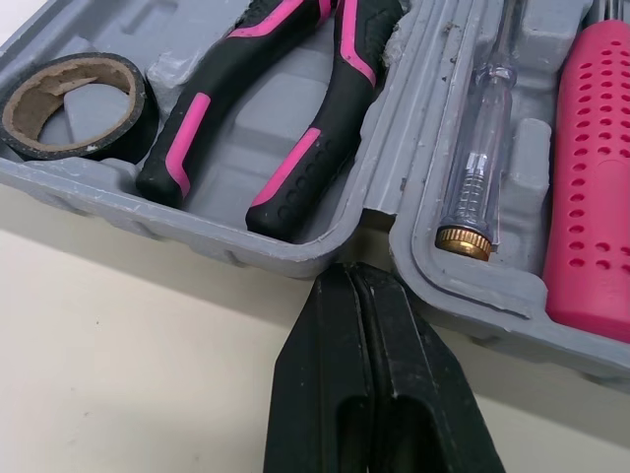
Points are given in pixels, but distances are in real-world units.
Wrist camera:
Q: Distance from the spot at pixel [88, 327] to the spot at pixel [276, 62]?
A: Estimated: 97 millimetres.
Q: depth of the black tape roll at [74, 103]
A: It's roughly 118 millimetres from the lens.
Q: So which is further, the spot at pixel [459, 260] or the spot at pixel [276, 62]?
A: The more distant is the spot at pixel [276, 62].
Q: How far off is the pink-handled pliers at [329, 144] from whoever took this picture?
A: Estimated at 97 millimetres.
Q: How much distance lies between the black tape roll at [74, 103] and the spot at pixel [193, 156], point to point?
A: Around 49 millimetres.
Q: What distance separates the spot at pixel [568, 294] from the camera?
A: The spot at pixel [568, 294] sits about 80 millimetres away.
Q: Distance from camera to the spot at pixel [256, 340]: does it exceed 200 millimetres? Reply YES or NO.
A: NO
